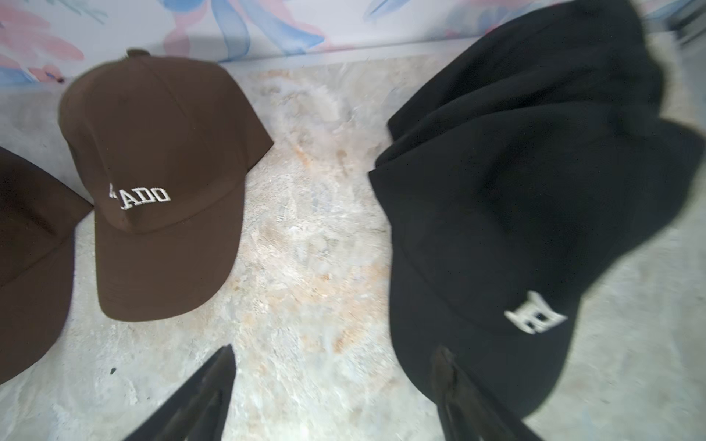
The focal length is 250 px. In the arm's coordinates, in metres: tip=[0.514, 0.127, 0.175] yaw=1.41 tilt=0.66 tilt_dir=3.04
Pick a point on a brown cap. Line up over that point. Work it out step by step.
Brown cap: pixel (165, 133)
Going straight down, the gripper lands at: (345, 305)
Error right in the picture ≈ -0.141 m
Error up in the picture ≈ 0.130 m
Picture right, in the arm's axes = (cos(yaw), sin(yaw)) = (cos(1.41), sin(1.41)) = (0.160, 0.987)
Picture up, in the arm's axes = (-sin(yaw), cos(yaw)) = (-0.987, 0.160)
Move = error right * picture right + error up * picture up = -0.141 * (0.160, 0.987) + 0.130 * (-0.987, 0.160) = (-0.151, -0.118) m
New position = tip + move = (0.514, 0.127) + (-0.151, -0.118) = (0.363, 0.009) m
Length of the move = sqrt((-0.151)^2 + (-0.118)^2) = 0.192 m
Lined up to begin with (within 0.02 m)? 0.192 >= 0.02, so no
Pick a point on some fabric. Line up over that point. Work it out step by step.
Fabric: pixel (535, 170)
Going straight down, the gripper lands at: (345, 305)
Error right in the picture ≈ 0.113 m
Error up in the picture ≈ 0.087 m
Picture right, in the arm's axes = (cos(yaw), sin(yaw)) = (cos(1.41), sin(1.41)) = (0.160, 0.987)
Picture up, in the arm's axes = (-sin(yaw), cos(yaw)) = (-0.987, 0.160)
Move = error right * picture right + error up * picture up = 0.113 * (0.160, 0.987) + 0.087 * (-0.987, 0.160) = (-0.068, 0.125) m
New position = tip + move = (0.514, 0.127) + (-0.068, 0.125) = (0.446, 0.252) m
Length of the move = sqrt((-0.068)^2 + 0.125^2) = 0.142 m
Lined up to begin with (within 0.02 m)? 0.142 >= 0.02, so no
